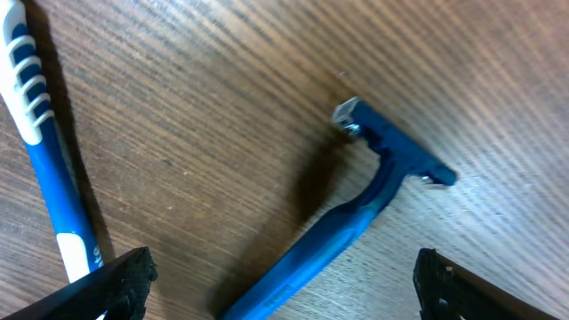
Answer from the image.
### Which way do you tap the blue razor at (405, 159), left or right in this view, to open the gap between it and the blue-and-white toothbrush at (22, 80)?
right

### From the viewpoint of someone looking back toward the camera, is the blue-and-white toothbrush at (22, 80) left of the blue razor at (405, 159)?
no

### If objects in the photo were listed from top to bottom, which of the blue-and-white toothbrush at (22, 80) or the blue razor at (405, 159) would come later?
the blue razor

